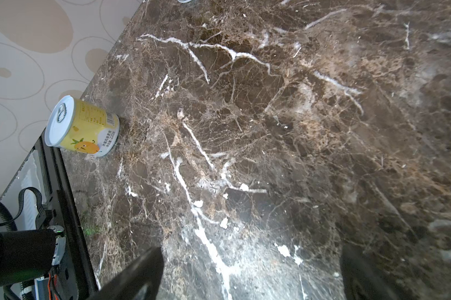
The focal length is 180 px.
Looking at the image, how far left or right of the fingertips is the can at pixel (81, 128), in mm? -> 240 mm left.
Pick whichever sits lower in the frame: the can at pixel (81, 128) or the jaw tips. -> The jaw tips.
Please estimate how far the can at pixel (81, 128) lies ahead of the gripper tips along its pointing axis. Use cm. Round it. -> 19 cm.
